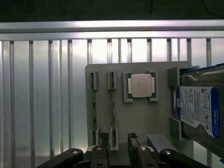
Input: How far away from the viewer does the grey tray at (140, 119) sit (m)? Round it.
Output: 0.27 metres
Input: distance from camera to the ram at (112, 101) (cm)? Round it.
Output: 26 centimetres
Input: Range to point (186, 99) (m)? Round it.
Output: 0.22 metres
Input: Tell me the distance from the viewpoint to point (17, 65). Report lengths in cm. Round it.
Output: 28 centimetres
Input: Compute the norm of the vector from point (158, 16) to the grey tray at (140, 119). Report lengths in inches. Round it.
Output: 44 inches
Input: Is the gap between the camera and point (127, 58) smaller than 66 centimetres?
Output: yes
